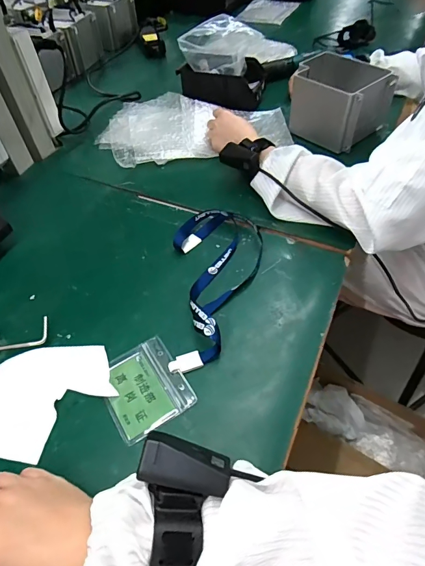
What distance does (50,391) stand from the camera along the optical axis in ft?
1.362

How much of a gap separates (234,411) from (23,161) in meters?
0.573

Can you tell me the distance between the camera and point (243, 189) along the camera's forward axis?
632 mm

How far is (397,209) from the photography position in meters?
0.482

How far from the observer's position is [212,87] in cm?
75.9

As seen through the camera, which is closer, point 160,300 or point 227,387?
point 227,387

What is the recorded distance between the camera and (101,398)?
41.0 centimetres

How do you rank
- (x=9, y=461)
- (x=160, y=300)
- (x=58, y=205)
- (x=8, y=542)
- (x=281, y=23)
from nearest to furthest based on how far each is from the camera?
(x=8, y=542), (x=9, y=461), (x=160, y=300), (x=58, y=205), (x=281, y=23)

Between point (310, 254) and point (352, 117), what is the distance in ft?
0.887

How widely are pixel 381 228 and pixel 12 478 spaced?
0.487 meters

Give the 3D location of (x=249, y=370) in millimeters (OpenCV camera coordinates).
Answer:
(43, 100, 427)

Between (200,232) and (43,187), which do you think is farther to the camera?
(43,187)

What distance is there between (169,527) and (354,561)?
128 millimetres

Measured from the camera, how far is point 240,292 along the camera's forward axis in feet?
1.630

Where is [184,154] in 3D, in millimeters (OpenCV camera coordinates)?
(-50, -233, 675)

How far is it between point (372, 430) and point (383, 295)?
360 mm

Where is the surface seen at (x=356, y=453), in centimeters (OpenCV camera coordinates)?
(32.3, 38.3, 83.8)

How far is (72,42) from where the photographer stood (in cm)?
87.1

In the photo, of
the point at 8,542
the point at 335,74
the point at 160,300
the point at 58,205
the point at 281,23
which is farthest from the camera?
the point at 281,23

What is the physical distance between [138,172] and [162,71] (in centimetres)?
49.8

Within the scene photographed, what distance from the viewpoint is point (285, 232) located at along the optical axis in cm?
55.7

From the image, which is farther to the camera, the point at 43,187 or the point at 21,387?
the point at 43,187

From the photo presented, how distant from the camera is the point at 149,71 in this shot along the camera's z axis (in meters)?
1.000
